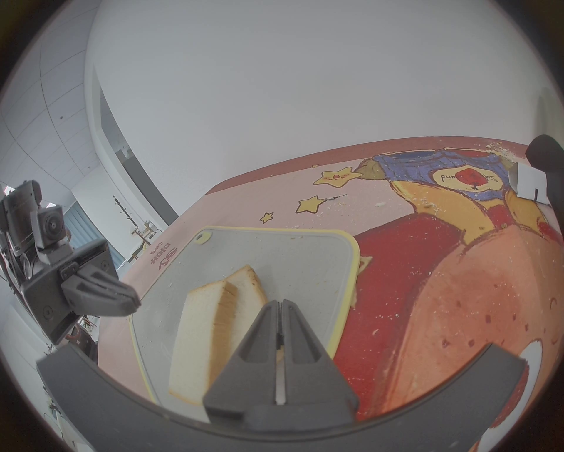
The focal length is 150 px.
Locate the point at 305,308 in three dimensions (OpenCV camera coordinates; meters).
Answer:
(0.015, 0.052, 0.088)

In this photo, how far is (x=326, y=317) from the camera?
3.09 inches

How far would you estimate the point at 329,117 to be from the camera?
27.5 centimetres

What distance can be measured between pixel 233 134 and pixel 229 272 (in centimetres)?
43.1

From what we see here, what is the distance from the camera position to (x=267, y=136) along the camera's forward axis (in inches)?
14.66

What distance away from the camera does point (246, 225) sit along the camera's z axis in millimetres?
208

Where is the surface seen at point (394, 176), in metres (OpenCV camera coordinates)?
(0.137, -0.061, 0.155)

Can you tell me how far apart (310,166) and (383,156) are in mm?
134

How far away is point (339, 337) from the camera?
6.8 centimetres

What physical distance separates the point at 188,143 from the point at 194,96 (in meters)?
0.204

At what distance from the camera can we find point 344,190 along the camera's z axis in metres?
0.175

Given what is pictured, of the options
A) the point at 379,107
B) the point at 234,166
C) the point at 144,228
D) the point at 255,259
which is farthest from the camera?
the point at 144,228

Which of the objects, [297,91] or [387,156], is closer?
[387,156]

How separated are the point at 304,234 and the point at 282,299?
6.4 cm

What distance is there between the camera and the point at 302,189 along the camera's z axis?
0.221 meters

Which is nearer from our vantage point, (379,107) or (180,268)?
(180,268)

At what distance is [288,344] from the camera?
2.18 inches

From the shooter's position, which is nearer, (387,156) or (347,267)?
(347,267)

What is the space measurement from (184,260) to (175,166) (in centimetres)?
72.6

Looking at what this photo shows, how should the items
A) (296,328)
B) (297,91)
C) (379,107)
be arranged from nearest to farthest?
1. (296,328)
2. (379,107)
3. (297,91)

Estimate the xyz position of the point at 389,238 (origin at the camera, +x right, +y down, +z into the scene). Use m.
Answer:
(0.082, 0.010, 0.101)

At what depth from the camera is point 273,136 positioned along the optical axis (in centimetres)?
36.5

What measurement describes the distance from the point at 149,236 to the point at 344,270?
347.9 cm
